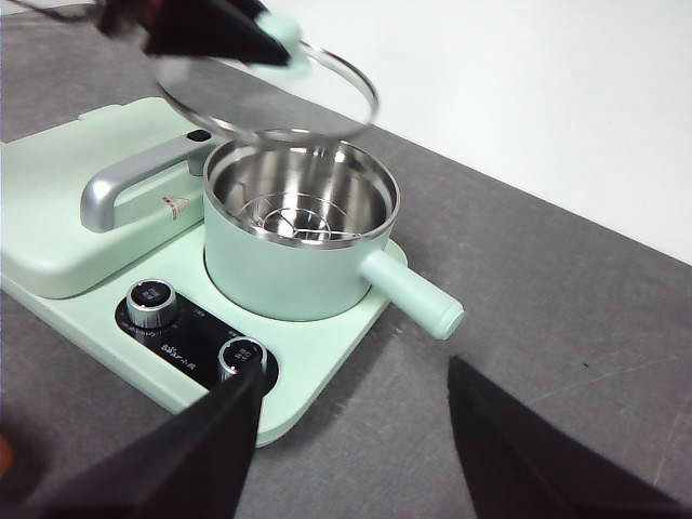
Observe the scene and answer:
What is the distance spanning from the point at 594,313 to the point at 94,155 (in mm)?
545

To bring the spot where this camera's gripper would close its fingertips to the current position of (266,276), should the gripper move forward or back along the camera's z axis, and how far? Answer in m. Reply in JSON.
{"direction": "forward", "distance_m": 0.236}

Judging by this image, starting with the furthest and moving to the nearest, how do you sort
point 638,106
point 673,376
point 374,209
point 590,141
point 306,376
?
point 590,141 > point 638,106 > point 673,376 > point 374,209 > point 306,376

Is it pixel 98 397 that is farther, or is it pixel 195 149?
pixel 195 149

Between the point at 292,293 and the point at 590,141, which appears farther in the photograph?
the point at 590,141

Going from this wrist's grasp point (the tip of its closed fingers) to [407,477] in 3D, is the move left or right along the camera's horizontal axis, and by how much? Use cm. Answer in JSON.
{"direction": "right", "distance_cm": 3.9}

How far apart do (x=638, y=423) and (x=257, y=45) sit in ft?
1.50

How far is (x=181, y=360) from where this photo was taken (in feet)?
1.12

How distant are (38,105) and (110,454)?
0.52 metres

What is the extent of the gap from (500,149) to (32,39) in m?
0.76

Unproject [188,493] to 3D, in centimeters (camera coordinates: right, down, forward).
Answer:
(-2.7, 3.9, 8.0)

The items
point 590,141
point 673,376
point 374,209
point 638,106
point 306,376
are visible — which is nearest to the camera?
point 306,376

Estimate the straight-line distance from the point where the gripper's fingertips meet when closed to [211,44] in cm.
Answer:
25.1

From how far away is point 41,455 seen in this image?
33.2cm

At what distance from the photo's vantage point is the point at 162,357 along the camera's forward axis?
0.34 metres

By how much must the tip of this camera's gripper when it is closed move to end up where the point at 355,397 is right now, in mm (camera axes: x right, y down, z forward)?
(0, 89, 292)

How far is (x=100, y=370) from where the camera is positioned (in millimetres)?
386

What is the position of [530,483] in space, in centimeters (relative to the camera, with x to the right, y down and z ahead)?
(2.8, 3.5, 7.7)

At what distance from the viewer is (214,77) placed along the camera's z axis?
0.79 meters

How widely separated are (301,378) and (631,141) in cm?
55.4

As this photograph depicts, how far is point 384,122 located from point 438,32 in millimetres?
161

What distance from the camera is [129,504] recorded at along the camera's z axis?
6.7cm

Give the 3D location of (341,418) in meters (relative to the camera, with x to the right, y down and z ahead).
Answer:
(-0.011, 0.131, 0.398)

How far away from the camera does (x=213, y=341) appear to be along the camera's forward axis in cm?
35.8

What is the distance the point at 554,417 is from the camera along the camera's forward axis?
44.1 cm

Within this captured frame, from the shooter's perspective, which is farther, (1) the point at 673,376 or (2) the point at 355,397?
(1) the point at 673,376

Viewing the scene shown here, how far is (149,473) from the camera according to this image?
7.4cm
